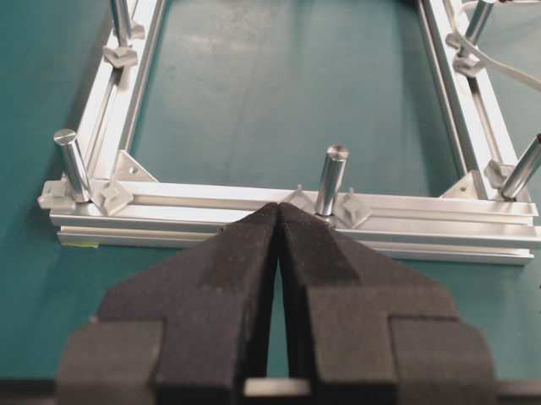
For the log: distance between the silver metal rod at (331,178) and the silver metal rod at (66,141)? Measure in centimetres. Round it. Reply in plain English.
Straight line: 14 centimetres.
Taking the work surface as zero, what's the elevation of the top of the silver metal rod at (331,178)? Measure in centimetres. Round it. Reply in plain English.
It reaches 8 centimetres.
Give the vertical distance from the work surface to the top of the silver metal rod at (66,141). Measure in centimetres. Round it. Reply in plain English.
Its top is 8 centimetres up.
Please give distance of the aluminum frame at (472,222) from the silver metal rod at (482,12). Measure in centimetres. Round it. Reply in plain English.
17 centimetres
